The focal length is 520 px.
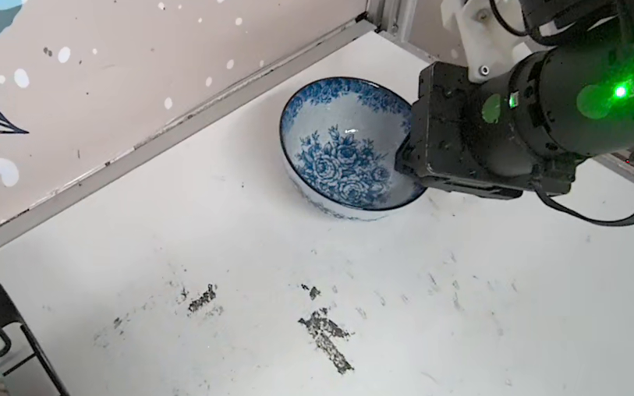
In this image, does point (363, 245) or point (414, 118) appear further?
point (363, 245)

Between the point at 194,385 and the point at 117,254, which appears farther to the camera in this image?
the point at 117,254

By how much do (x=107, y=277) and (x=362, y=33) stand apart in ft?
1.31

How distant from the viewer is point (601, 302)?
16.15 inches

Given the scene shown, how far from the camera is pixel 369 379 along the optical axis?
35.2cm

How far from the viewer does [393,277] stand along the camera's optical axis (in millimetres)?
404

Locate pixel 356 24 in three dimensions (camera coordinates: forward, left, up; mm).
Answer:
(642, -40, 188)

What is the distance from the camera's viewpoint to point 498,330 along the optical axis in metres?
0.39

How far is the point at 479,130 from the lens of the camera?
332 mm

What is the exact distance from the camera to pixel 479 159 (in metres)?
0.34

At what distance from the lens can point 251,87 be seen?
21.76 inches

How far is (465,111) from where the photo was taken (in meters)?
0.34

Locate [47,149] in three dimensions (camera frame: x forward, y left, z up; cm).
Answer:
(42.5, 23.5, 4.0)

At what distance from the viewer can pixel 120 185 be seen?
0.43 metres

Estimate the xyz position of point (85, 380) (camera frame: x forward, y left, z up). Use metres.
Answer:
(0.325, 0.155, -0.114)

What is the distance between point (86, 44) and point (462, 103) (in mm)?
290

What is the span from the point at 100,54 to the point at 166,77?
0.243 feet

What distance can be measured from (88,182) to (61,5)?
147mm

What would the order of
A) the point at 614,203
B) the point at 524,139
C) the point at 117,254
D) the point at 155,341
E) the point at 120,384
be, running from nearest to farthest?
the point at 524,139
the point at 120,384
the point at 155,341
the point at 117,254
the point at 614,203

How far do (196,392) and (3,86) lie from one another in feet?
0.86

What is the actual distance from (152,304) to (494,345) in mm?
236

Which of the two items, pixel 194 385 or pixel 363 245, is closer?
pixel 194 385

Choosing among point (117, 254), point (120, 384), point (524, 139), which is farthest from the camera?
point (117, 254)
